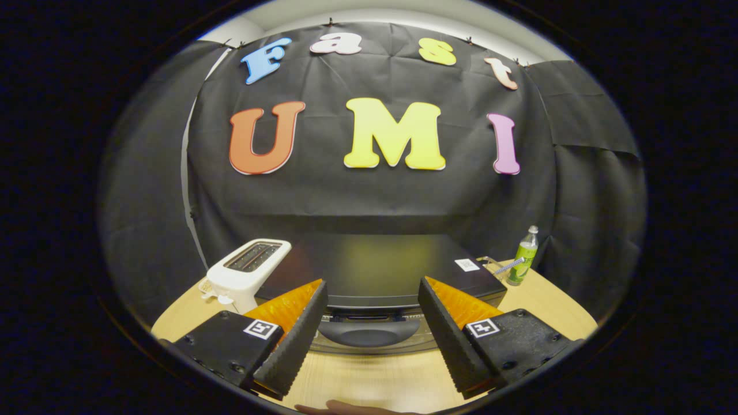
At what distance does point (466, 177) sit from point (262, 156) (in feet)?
2.29

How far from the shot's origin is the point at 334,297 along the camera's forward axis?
0.18 metres

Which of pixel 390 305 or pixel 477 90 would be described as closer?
pixel 390 305

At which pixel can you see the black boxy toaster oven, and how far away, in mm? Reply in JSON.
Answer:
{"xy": [375, 268], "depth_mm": 252}

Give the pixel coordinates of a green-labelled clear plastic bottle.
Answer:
(525, 252)

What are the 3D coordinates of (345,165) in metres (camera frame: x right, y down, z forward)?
(-0.086, -0.176, 0.558)

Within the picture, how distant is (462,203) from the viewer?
595mm

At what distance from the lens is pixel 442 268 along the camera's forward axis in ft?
0.81

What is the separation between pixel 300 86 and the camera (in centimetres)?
50.3

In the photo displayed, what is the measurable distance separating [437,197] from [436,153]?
0.17 m

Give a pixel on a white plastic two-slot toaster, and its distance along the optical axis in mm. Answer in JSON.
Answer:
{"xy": [247, 272], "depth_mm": 252}

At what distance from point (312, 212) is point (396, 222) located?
264 mm

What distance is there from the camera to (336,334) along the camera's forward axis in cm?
15.3

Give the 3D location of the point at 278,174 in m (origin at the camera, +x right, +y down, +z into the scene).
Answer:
(-0.304, -0.147, 0.540)

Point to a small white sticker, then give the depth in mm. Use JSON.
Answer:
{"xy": [467, 264], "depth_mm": 254}

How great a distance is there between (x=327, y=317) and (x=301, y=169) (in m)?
0.51

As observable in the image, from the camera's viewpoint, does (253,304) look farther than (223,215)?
No

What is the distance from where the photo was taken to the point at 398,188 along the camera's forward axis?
1.887 ft

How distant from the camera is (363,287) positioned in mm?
206

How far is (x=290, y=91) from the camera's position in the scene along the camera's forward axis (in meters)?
0.50

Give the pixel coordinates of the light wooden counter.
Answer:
(369, 380)

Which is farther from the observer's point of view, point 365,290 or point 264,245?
point 264,245
